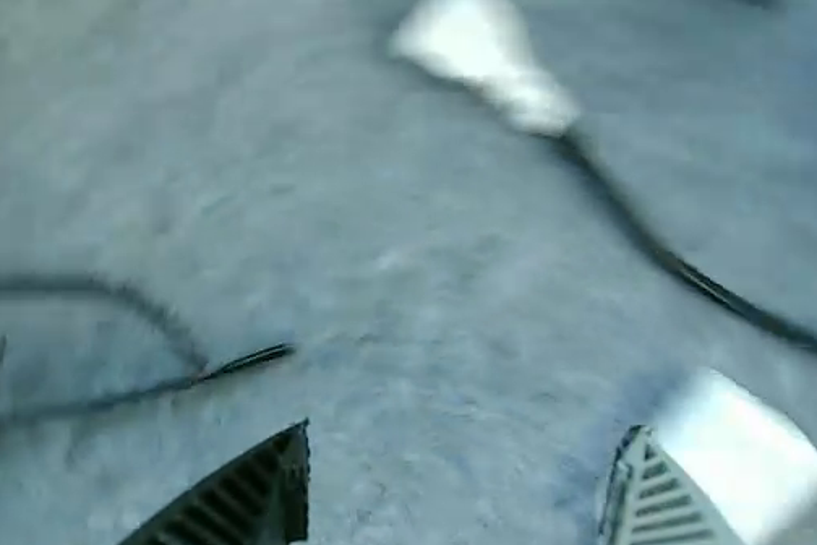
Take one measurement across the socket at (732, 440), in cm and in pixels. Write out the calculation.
True span: about 4.5 cm
Edges: (684, 385), (800, 518)
Span in the image = sqrt((800 - 684)^2 + (518 - 385)^2) = 176 px
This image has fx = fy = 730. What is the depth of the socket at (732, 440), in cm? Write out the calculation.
Depth = focal length * true span / span in the image = 730 * 4.5 / 176 = 18.7 cm
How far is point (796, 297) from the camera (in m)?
0.19
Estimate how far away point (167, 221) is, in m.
0.23
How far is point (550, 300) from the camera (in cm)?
20.7
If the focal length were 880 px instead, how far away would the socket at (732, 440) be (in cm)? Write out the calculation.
Depth = focal length * true span / span in the image = 880 * 4.5 / 176 = 22.5 cm
